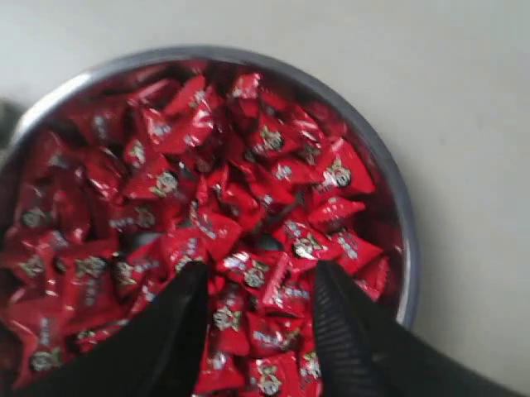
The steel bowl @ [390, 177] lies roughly 5 inches from the fingertips.
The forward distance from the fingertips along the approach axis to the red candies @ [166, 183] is 4 inches.
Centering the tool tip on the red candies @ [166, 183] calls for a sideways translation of 2 inches left.
